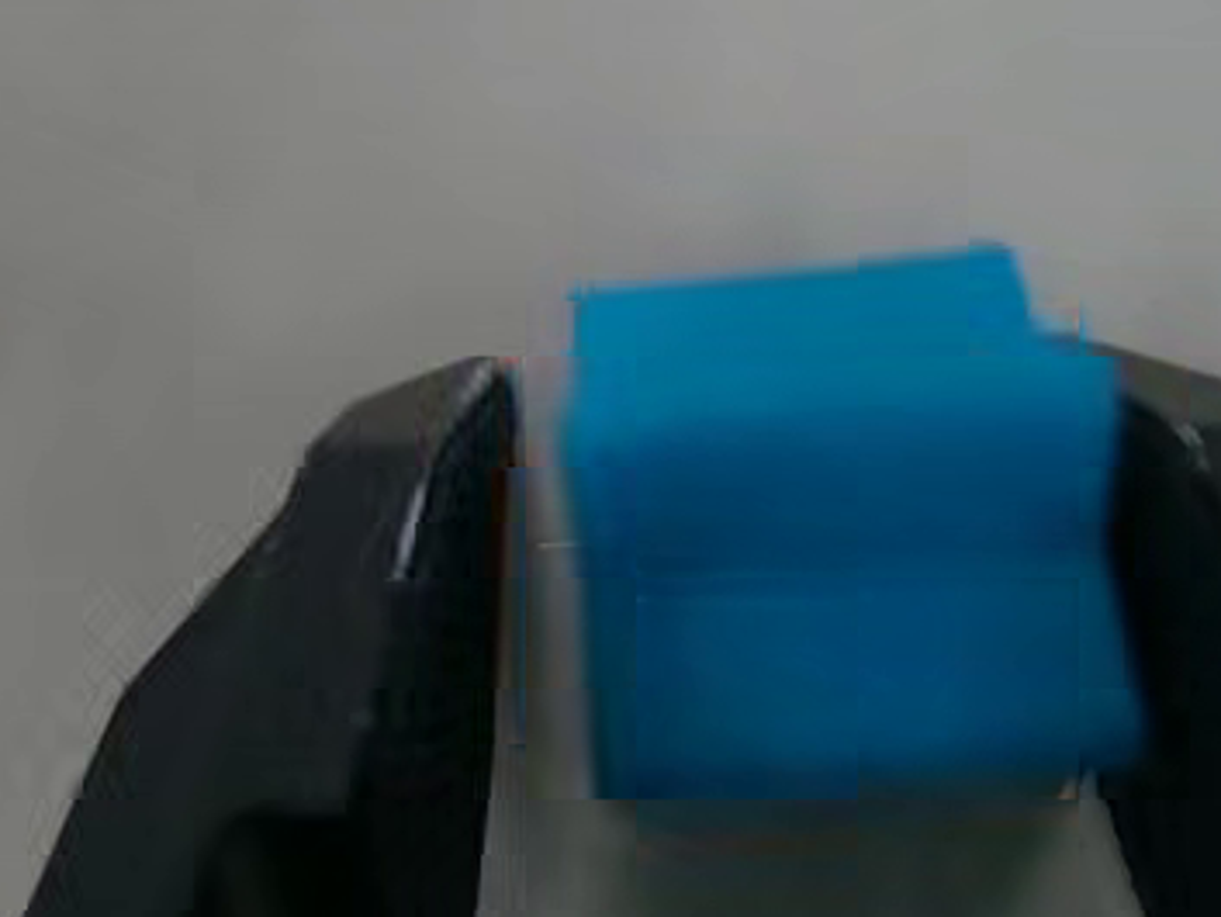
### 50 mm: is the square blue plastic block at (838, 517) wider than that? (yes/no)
no

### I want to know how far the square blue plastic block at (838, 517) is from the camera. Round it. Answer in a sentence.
From where the picture was taken, the square blue plastic block at (838, 517) is about 8 cm away.

